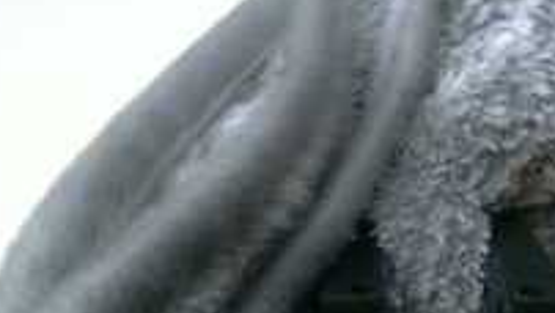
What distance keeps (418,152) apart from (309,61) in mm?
22

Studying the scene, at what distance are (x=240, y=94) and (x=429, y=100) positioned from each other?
1.18 inches

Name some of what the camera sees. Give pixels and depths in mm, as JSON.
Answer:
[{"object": "towel", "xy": [550, 75], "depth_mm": 83}]

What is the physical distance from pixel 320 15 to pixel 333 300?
0.155 feet

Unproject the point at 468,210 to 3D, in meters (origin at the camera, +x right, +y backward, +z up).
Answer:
(0.028, -0.085, -0.008)

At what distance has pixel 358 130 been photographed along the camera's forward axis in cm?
9.5

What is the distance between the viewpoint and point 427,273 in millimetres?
83

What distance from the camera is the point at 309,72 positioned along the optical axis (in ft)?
0.312

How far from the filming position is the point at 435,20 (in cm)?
9.5

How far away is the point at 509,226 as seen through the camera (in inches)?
3.47

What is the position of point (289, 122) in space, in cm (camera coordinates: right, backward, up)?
(0.2, -9.3, 0.5)

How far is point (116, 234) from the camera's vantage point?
3.61 inches

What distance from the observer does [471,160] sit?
0.280 ft

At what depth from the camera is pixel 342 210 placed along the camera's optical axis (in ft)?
0.297
